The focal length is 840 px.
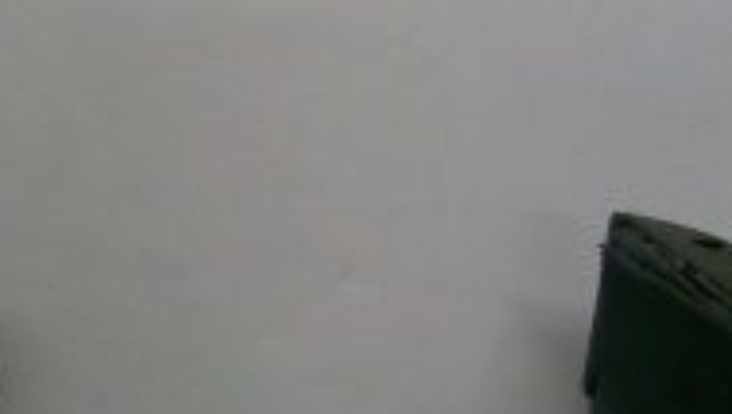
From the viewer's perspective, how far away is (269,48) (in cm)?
13.1

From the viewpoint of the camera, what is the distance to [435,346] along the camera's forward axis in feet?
0.363

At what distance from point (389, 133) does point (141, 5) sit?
45 millimetres

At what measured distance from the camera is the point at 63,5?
0.129 meters

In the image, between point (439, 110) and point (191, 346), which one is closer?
point (191, 346)

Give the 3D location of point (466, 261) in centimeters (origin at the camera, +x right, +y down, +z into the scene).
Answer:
(1.3, 0.7, 11.8)

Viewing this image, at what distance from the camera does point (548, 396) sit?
0.360 ft

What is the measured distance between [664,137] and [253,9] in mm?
65

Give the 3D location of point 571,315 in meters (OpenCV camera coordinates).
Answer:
(0.026, 0.014, 0.116)

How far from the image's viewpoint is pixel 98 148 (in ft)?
0.383

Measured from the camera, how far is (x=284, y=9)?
0.443ft

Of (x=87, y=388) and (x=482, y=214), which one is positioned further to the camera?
(x=482, y=214)

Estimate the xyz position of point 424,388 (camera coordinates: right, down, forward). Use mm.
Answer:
(7, 23, 108)

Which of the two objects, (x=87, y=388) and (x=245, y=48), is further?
(x=245, y=48)

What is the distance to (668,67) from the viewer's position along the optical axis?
0.461 ft

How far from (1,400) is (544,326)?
7.0 centimetres

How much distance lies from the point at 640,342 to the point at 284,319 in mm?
43

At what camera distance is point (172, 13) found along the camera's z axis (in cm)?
13.1

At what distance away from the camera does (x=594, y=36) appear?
14.2 centimetres

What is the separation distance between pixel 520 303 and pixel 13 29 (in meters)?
0.086
